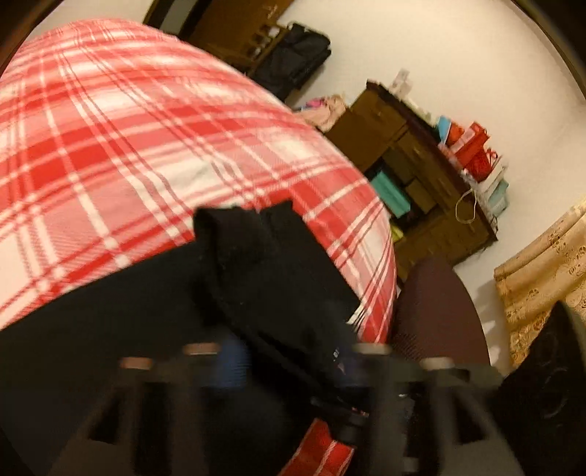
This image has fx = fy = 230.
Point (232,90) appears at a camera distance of 308 millimetres.
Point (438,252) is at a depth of 1124 millimetres.
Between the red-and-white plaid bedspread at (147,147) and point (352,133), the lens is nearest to the red-and-white plaid bedspread at (147,147).
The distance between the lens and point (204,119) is 218 millimetres.
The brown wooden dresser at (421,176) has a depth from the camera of 1035 millimetres.
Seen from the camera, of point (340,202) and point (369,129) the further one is point (369,129).
